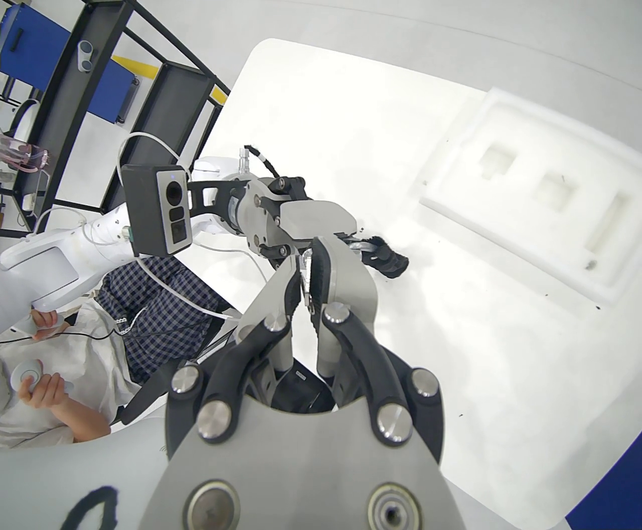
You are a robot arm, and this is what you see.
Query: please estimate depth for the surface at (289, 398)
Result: ~82.4 centimeters
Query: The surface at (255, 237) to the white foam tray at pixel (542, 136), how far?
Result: ~44.6 centimeters
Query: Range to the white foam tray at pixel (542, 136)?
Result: ~33.3 centimeters
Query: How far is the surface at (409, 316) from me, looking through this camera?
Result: ~41.9 centimeters
